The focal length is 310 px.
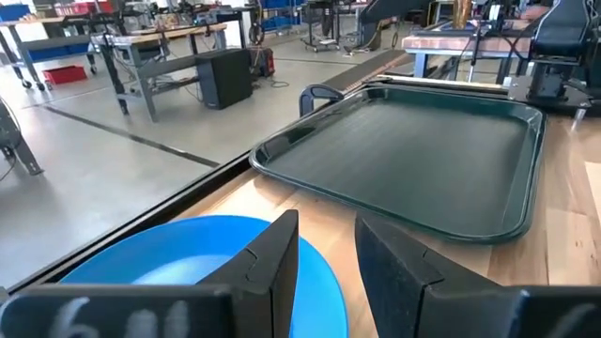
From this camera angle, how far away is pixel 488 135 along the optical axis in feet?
1.659

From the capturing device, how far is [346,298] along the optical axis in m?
0.250

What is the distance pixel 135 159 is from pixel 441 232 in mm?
2660

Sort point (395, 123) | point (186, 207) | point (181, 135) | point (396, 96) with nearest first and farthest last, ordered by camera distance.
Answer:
1. point (186, 207)
2. point (395, 123)
3. point (396, 96)
4. point (181, 135)

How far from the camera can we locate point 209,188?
0.405m

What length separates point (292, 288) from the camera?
3.31 inches

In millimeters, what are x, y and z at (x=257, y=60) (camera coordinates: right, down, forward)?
(-638, -1588, 4348)

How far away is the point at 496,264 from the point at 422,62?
5.115 feet

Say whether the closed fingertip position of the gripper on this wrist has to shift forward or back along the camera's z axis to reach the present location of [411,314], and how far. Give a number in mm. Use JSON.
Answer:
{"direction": "back", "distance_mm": 45}

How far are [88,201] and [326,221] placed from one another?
7.176 feet

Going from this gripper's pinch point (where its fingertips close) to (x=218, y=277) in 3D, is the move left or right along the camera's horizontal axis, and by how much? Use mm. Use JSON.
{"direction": "left", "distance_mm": 27}

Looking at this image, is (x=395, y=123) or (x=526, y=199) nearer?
(x=526, y=199)

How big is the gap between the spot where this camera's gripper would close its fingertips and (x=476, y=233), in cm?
25.9

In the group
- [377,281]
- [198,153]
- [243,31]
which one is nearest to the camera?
[377,281]

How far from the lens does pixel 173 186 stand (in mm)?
2084

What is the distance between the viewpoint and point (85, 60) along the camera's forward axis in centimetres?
493.2

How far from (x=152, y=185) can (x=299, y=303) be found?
2.143 meters

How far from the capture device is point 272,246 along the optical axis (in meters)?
0.076

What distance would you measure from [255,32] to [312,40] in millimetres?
1451

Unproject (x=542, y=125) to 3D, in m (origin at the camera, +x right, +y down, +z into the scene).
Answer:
(0.380, -0.073, 0.477)

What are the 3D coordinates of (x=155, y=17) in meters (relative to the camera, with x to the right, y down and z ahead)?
(-1.601, -1.679, 3.284)

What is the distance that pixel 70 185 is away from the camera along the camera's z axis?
2180mm

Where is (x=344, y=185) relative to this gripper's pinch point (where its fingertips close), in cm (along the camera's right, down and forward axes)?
(4.4, -0.1, 28.9)

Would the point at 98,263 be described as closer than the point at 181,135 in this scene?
Yes

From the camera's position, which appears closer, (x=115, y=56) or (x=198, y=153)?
(x=198, y=153)

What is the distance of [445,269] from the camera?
0.211 feet

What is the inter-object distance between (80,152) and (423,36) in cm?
285.6
